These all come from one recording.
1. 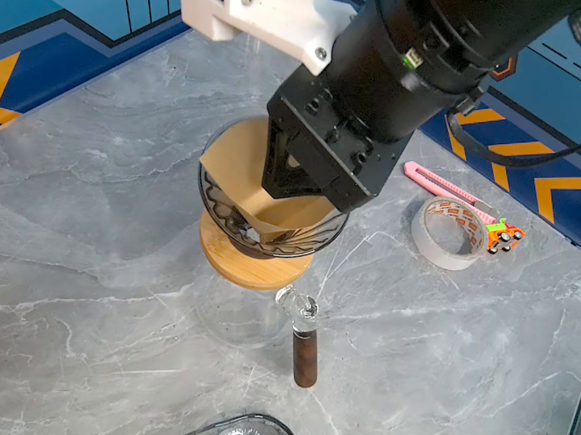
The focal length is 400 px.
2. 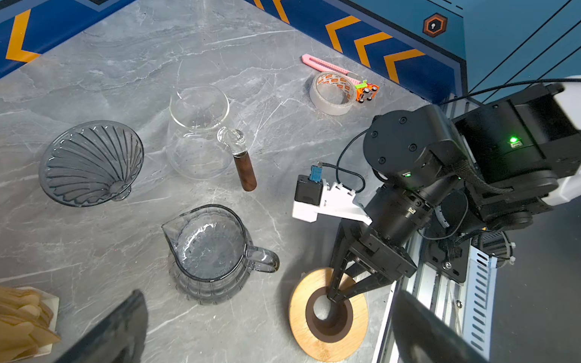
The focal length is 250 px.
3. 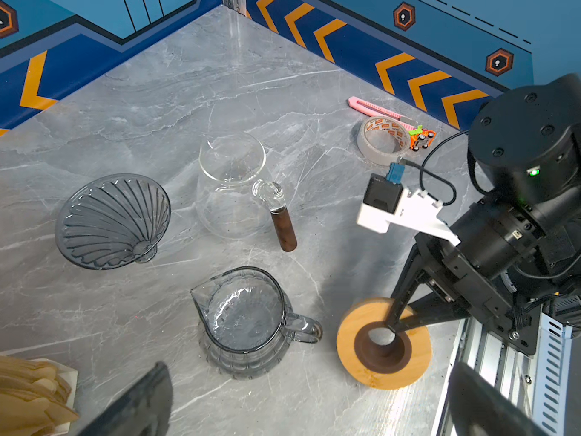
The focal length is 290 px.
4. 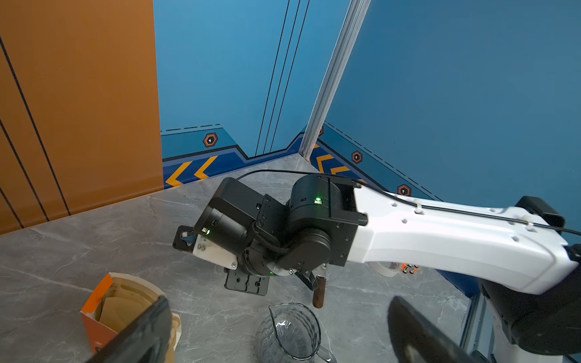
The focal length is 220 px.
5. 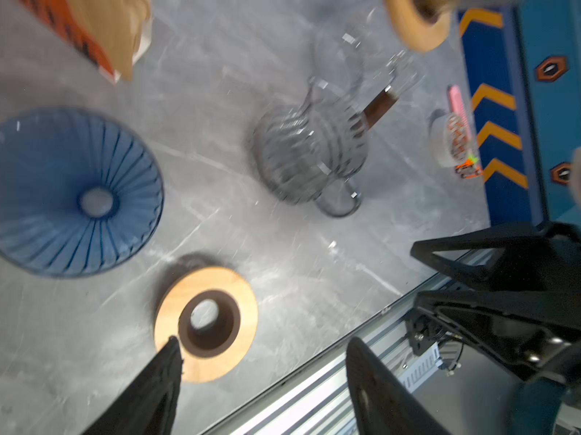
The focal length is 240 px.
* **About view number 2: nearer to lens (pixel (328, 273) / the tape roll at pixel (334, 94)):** Pixel (328, 273)
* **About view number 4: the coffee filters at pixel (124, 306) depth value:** 29.1 centimetres
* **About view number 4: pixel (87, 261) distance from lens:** 41.3 centimetres
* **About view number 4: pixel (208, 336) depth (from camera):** 38.9 centimetres
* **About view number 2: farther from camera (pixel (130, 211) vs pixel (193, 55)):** Pixel (193, 55)
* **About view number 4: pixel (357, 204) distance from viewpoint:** 22.3 centimetres
